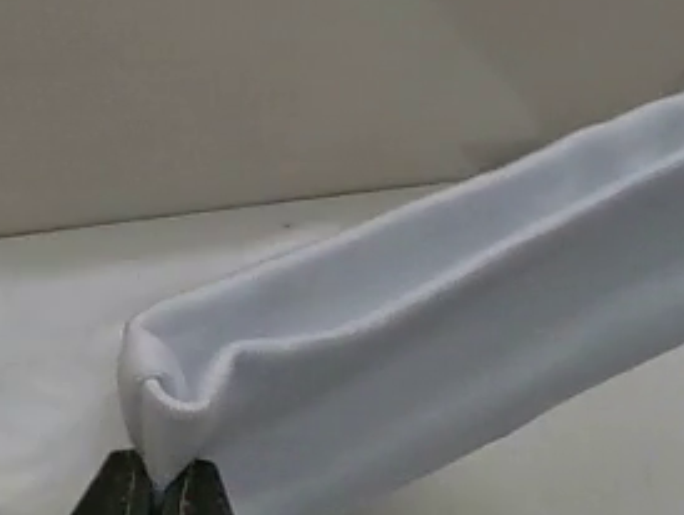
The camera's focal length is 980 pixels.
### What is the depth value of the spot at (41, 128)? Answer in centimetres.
53.1 cm.

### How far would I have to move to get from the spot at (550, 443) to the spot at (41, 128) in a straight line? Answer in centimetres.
39.3 cm.

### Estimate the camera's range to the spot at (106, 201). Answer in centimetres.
60.7 cm.

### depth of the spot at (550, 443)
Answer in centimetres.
68.0 cm.

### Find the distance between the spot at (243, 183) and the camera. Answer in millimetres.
659 mm.

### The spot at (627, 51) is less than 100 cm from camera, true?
Yes.

